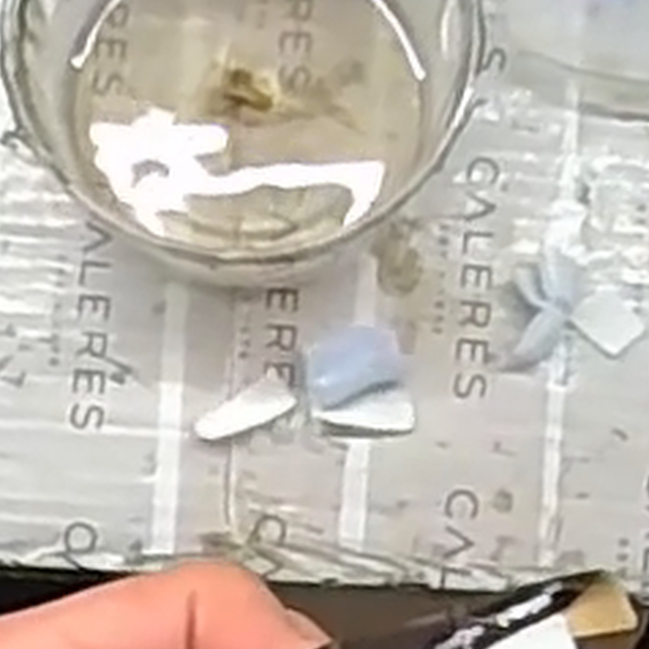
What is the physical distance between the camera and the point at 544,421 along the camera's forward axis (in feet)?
1.420

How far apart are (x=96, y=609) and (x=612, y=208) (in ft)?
0.811

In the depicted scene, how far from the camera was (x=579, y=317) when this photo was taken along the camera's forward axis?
437 mm

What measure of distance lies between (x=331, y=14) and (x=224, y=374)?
110mm

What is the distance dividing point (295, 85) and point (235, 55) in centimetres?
1.9

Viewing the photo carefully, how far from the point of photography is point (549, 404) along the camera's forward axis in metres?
0.434

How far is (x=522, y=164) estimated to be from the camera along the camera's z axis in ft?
1.472

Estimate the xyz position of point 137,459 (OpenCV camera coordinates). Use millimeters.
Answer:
(-52, 38, 427)

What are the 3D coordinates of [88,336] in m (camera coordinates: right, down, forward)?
(-0.067, 0.004, 0.434)

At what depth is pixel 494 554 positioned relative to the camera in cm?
42.6

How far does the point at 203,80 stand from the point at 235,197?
3.6cm

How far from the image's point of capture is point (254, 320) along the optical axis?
0.437 meters

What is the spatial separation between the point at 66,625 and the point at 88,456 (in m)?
0.184

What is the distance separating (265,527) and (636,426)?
0.354 feet

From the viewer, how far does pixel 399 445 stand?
0.428 meters

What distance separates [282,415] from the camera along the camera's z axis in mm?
429

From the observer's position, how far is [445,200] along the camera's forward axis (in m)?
0.445

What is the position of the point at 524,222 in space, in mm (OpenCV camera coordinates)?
(57, -29, 445)
